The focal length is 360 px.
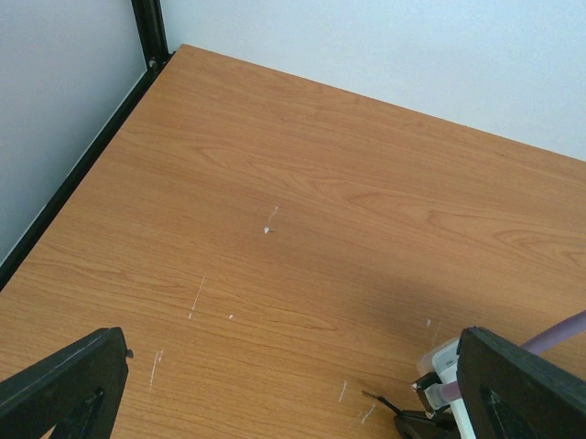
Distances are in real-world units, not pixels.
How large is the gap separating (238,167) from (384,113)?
0.252 metres

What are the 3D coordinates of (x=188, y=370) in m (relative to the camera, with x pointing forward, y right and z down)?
(0.330, -0.094, 0.139)

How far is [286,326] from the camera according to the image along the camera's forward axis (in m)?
0.364

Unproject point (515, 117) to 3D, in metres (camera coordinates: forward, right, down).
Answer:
(0.537, 0.342, -0.158)

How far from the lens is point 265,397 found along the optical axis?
32.8cm

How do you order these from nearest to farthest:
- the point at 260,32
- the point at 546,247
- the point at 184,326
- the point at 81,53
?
the point at 184,326 → the point at 81,53 → the point at 546,247 → the point at 260,32

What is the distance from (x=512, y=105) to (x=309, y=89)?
0.989ft

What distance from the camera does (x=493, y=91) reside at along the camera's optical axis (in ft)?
1.675

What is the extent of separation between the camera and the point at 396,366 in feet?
1.179

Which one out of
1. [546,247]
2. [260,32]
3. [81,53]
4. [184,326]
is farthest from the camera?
[260,32]

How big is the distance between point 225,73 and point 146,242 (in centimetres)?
30.5

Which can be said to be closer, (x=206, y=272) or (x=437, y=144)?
(x=206, y=272)

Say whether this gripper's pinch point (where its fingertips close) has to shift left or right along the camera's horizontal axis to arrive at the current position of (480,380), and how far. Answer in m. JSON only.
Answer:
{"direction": "right", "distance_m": 0.044}

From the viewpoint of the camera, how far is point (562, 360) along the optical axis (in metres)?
0.389

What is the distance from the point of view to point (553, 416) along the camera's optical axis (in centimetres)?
6.1

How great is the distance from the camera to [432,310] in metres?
0.397

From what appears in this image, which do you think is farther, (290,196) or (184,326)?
(290,196)

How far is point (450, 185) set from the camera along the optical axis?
499 mm

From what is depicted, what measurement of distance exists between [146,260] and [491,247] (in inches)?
16.34

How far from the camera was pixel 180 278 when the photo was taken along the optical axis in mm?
374

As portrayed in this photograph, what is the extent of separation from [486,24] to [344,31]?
17.8 centimetres

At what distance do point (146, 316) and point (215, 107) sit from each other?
305 mm

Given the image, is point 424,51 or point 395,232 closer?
point 395,232

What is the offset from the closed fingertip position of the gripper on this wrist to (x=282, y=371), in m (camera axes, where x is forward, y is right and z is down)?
(0.246, -0.007, 0.110)

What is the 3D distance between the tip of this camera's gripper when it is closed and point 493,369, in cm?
4.7

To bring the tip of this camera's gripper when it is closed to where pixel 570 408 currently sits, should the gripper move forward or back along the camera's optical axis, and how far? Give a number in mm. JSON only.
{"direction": "back", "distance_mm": 38}

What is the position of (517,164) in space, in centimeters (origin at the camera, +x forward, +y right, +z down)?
(54.2, 34.9, -8.8)
